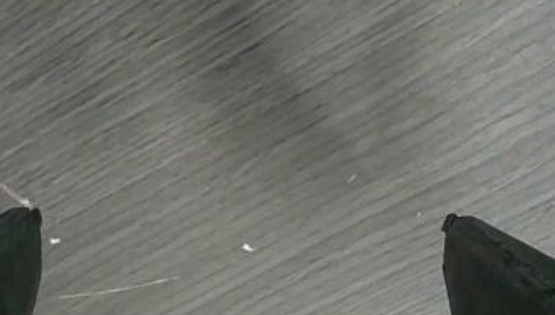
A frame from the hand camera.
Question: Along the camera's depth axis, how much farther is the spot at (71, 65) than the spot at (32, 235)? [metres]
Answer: ~0.032 m.

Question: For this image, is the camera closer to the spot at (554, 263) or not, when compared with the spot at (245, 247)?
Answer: Yes.

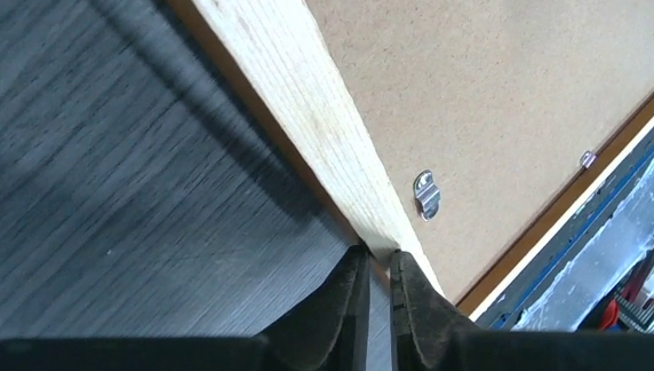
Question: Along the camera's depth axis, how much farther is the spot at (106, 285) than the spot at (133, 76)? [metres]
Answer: ~0.023 m.

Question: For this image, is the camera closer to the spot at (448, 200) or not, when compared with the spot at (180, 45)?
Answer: No.

